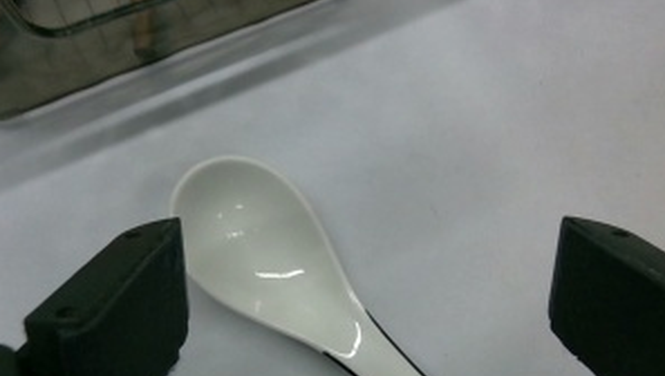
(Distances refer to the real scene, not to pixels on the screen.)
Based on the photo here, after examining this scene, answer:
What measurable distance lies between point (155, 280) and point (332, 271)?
0.085 meters

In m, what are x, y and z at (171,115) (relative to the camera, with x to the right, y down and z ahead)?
(-0.058, -0.026, 0.176)

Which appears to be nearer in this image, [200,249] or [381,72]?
[200,249]

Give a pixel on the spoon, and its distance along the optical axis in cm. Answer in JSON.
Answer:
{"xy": [294, 267], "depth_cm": 15.7}

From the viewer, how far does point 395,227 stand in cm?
17.1

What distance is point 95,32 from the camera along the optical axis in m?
0.149

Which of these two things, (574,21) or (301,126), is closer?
(301,126)

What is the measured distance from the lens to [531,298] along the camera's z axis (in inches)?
6.62

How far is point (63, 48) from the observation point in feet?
0.486

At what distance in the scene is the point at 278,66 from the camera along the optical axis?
186 millimetres

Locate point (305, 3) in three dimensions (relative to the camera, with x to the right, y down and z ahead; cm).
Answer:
(-1.0, -7.1, 19.0)

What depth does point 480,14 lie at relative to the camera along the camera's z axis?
20.2 cm

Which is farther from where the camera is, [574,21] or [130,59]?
[574,21]

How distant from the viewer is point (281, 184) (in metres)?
0.155

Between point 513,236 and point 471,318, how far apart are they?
34mm

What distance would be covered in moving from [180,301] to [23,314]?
0.300 feet

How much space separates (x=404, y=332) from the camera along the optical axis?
160 millimetres

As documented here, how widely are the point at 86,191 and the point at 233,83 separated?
0.210ft
